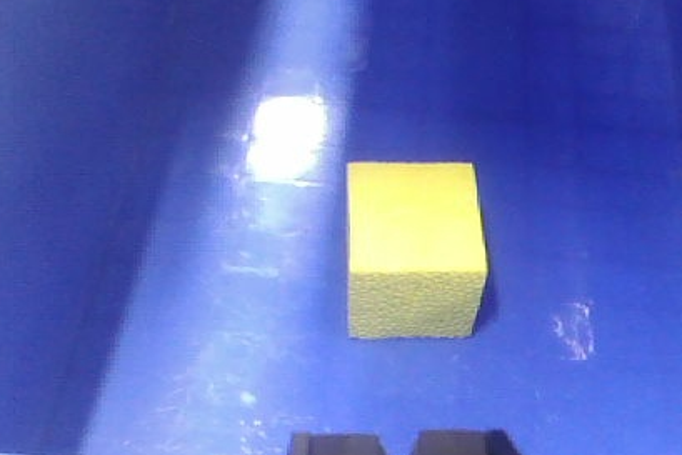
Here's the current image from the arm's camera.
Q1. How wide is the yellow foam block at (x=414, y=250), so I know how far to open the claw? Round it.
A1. 0.06 m

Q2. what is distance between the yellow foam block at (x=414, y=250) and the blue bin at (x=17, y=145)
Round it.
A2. 0.16 m

